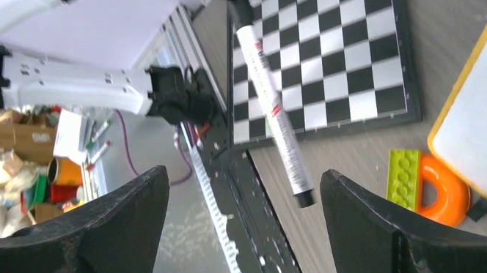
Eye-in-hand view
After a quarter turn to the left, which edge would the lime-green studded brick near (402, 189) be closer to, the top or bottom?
top
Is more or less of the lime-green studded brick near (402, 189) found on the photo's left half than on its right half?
less
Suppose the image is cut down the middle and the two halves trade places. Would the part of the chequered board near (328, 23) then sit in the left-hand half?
yes
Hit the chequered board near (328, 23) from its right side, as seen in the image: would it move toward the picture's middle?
yes
